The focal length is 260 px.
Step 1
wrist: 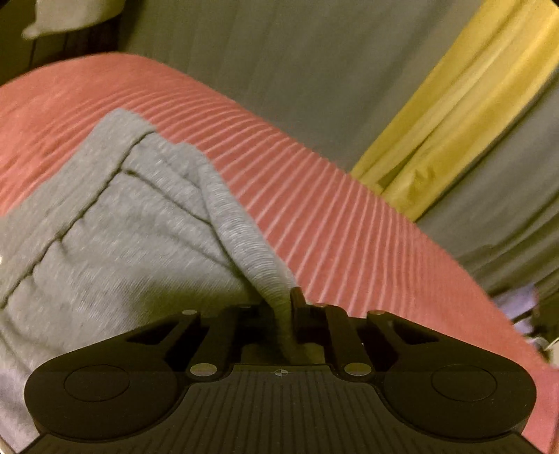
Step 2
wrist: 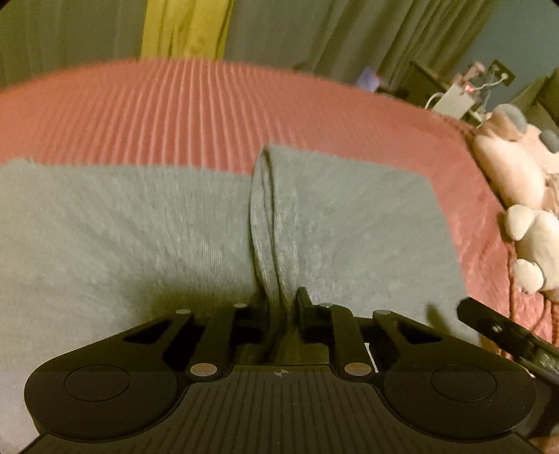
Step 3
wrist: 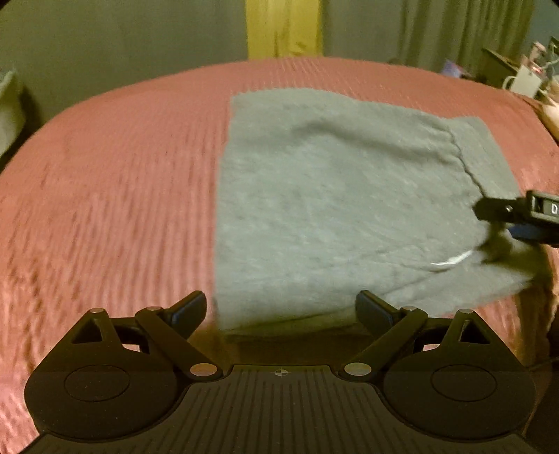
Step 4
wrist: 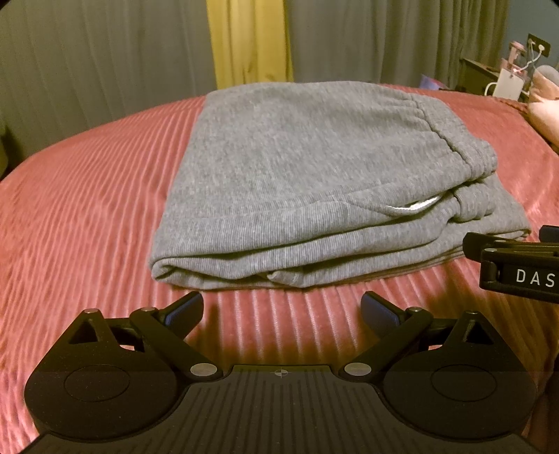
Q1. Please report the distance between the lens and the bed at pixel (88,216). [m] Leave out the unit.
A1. 0.247

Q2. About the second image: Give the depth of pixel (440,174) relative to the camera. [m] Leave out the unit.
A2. 0.370

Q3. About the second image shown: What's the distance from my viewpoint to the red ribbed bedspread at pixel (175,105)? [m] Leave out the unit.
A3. 0.269

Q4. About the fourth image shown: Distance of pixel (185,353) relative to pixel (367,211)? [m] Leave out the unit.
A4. 0.133

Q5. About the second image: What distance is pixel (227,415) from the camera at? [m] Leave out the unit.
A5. 0.045

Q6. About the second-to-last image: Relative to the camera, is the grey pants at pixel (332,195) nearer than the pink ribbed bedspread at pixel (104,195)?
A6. Yes

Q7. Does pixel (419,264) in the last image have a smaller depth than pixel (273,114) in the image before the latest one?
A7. Yes

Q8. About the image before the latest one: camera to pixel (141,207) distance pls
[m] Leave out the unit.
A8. 0.261

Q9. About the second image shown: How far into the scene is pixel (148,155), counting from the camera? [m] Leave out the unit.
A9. 0.216

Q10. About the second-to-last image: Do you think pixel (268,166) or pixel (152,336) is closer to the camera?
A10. pixel (152,336)

